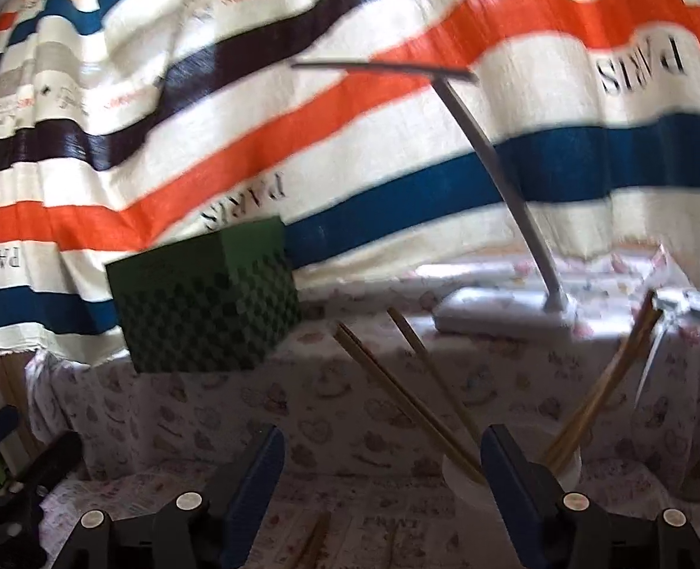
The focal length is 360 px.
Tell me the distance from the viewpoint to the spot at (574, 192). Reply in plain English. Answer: The spot at (574, 192) sits about 232 mm away.
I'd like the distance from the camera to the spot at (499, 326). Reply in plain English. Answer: The spot at (499, 326) sits about 286 mm away.
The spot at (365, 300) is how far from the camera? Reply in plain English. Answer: 418 mm, roughly.
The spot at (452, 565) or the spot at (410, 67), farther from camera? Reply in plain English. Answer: The more distant is the spot at (410, 67).
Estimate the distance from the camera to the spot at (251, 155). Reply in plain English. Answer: I'd estimate 433 mm.
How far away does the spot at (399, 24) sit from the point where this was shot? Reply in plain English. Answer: It's about 311 mm away.
